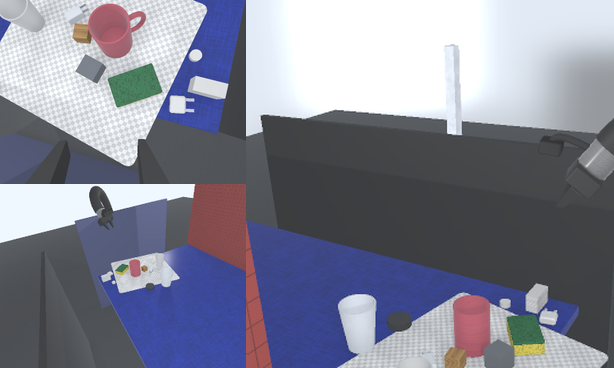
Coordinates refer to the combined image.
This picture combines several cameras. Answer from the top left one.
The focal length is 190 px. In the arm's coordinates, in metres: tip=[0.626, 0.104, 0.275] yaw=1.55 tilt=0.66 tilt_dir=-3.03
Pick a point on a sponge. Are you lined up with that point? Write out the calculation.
Sponge: pixel (134, 85)
Going straight down, the gripper lands at: (132, 115)
Error right in the picture ≈ 0.009 m
Error up in the picture ≈ 0.063 m
Picture right, in the arm's axes = (cos(yaw), sin(yaw)) = (cos(1.55), sin(1.55)) = (0.021, 1.000)
Picture up, in the arm's axes = (-sin(yaw), cos(yaw)) = (-1.000, 0.021)
Move = error right · picture right + error up · picture up = 0.009 · (0.021, 1.000) + 0.063 · (-1.000, 0.021) = (-0.063, 0.010) m
New position = tip + move = (0.626, 0.104) + (-0.063, 0.010) = (0.563, 0.114) m
Length of the move = √((-0.063)² + 0.010²) = 0.064 m
Lined up (within 0.02 m)? 0.064 ≥ 0.02, so no
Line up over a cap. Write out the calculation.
Cap: pixel (195, 55)
Going straight down, the gripper lands at: (132, 115)
Error right in the picture ≈ 0.138 m
Error up in the picture ≈ 0.126 m
Picture right, in the arm's axes = (cos(yaw), sin(yaw)) = (cos(1.55), sin(1.55)) = (0.021, 1.000)
Picture up, in the arm's axes = (-sin(yaw), cos(yaw)) = (-1.000, 0.021)
Move = error right · picture right + error up · picture up = 0.138 · (0.021, 1.000) + 0.126 · (-1.000, 0.021) = (-0.123, 0.141) m
New position = tip + move = (0.626, 0.104) + (-0.123, 0.141) = (0.503, 0.245) m
Length of the move = √((-0.123)² + 0.141²) = 0.187 m
Already lined up (within 0.02 m)? 0.187 ≥ 0.02, so no
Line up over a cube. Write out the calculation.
Cube: pixel (91, 68)
Going straight down, the gripper lands at: (132, 115)
Error right in the picture ≈ -0.081 m
Error up in the picture ≈ 0.098 m
Picture right, in the arm's axes = (cos(yaw), sin(yaw)) = (cos(1.55), sin(1.55)) = (0.021, 1.000)
Picture up, in the arm's axes = (-sin(yaw), cos(yaw)) = (-1.000, 0.021)
Move = error right · picture right + error up · picture up = -0.081 · (0.021, 1.000) + 0.098 · (-1.000, 0.021) = (-0.100, -0.079) m
New position = tip + move = (0.626, 0.104) + (-0.100, -0.079) = (0.526, 0.025) m
Length of the move = √((-0.100)² + (-0.079)²) = 0.127 m
Already lined up (within 0.02 m)? 0.127 ≥ 0.02, so no
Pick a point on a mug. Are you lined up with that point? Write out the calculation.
Mug: pixel (112, 28)
Going straight down, the gripper lands at: (132, 115)
Error right in the picture ≈ -0.040 m
Error up in the picture ≈ 0.200 m
Picture right, in the arm's axes = (cos(yaw), sin(yaw)) = (cos(1.55), sin(1.55)) = (0.021, 1.000)
Picture up, in the arm's axes = (-sin(yaw), cos(yaw)) = (-1.000, 0.021)
Move = error right · picture right + error up · picture up = -0.040 · (0.021, 1.000) + 0.200 · (-1.000, 0.021) = (-0.201, -0.036) m
New position = tip + move = (0.626, 0.104) + (-0.201, -0.036) = (0.425, 0.068) m
Length of the move = √((-0.201)² + (-0.036)²) = 0.204 m
Lined up (within 0.02 m)? 0.204 ≥ 0.02, so no
